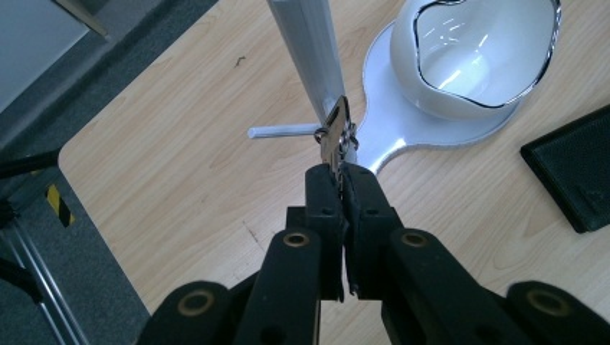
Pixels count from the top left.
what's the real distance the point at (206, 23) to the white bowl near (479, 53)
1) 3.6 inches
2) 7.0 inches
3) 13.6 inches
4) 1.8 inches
3
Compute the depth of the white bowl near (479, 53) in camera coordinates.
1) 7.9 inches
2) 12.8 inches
2
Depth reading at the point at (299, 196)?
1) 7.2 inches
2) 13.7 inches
2
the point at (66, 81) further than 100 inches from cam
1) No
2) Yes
1
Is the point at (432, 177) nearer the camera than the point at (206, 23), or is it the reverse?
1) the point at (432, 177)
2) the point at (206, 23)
1
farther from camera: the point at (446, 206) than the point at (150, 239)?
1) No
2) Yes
1
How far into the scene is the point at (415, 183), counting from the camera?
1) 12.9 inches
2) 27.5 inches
1
